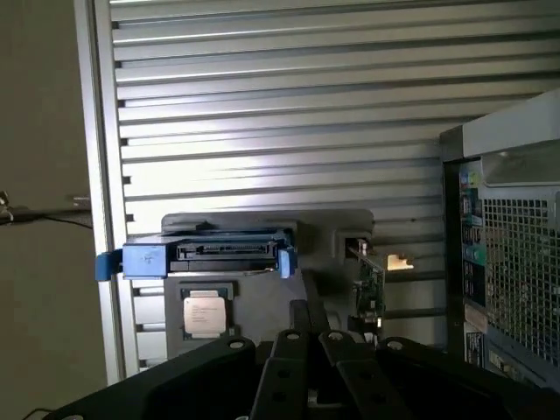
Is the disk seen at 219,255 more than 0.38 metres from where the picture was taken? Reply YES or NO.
NO
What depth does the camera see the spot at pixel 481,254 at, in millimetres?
306 millimetres
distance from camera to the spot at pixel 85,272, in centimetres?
121.8 centimetres
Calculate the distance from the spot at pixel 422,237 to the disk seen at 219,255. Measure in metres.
0.243 metres
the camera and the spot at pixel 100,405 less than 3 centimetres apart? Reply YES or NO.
NO
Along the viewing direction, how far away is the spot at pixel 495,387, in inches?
3.2 inches
